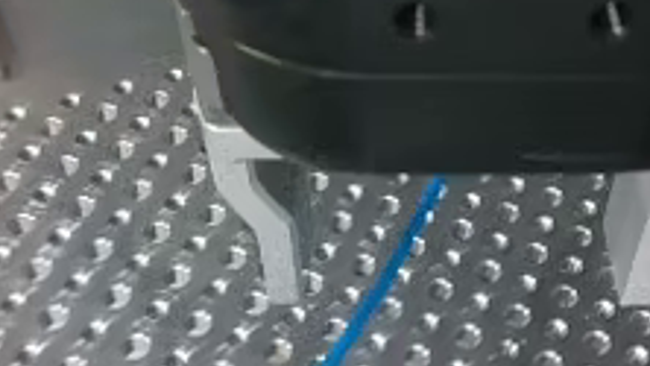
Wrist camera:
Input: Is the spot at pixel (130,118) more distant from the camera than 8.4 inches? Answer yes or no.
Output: Yes.
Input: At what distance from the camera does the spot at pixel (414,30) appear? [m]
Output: 0.083 meters.
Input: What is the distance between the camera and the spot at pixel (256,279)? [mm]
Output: 304 millimeters.
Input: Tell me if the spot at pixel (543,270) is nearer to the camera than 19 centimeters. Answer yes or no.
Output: No.
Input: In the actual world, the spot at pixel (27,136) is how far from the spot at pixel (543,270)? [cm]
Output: 19.4 centimeters.
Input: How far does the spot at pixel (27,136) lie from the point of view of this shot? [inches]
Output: 13.4 inches.
